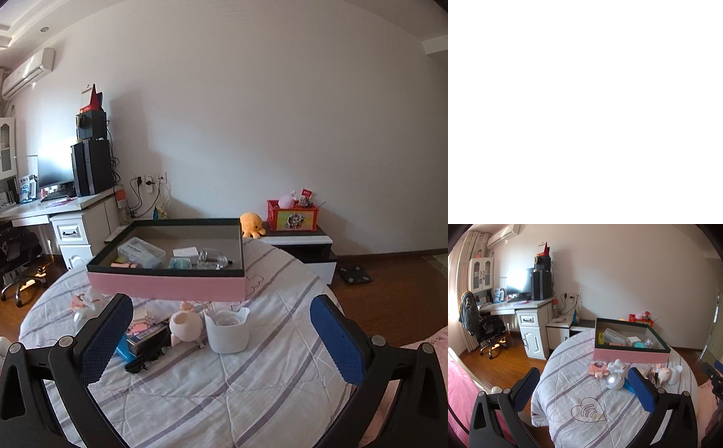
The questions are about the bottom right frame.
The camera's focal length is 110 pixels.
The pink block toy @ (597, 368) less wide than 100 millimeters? Yes.
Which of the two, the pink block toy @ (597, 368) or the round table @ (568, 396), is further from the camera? pink block toy
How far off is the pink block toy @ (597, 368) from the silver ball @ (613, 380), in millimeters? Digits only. 59
